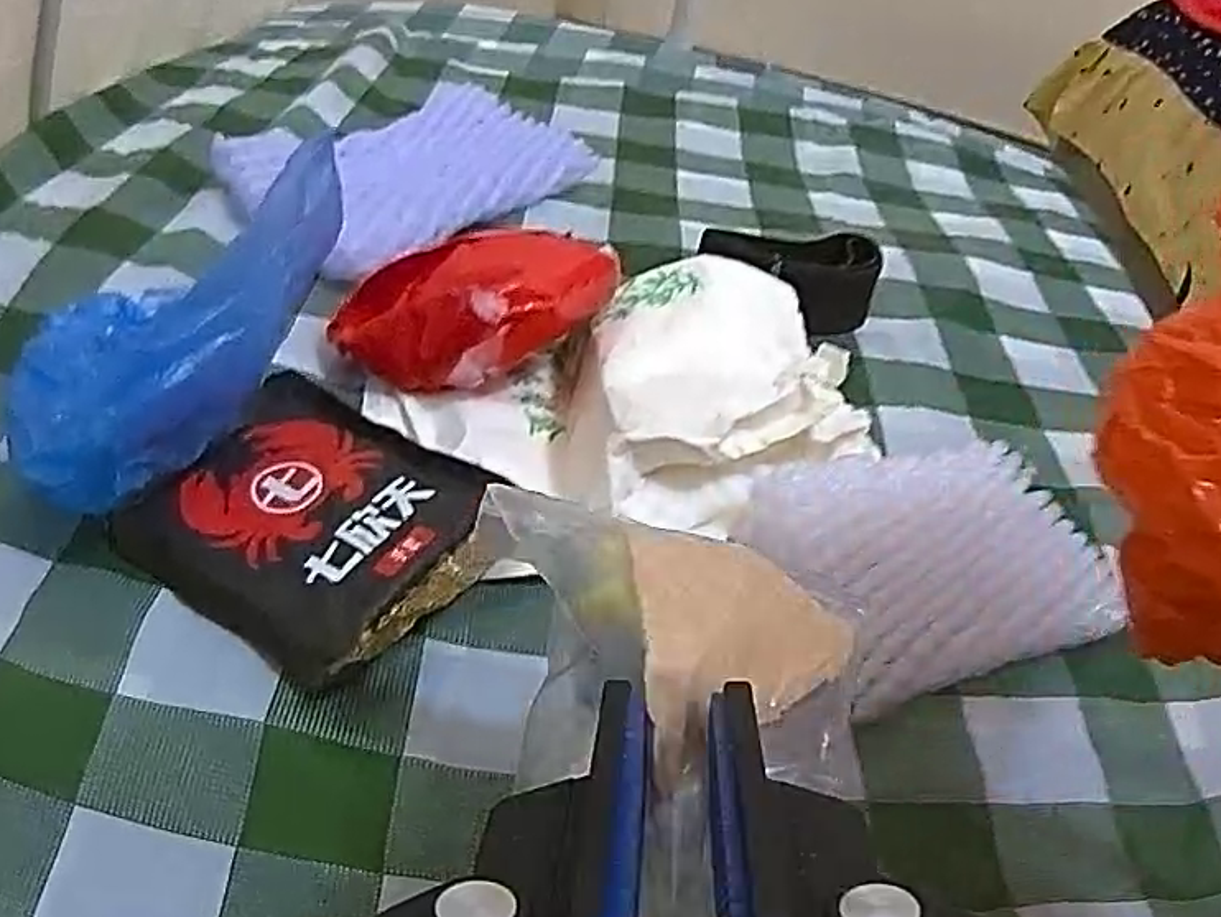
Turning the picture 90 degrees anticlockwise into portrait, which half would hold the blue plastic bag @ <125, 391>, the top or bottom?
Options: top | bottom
bottom

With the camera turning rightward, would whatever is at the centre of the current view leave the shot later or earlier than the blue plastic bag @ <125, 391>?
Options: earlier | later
later

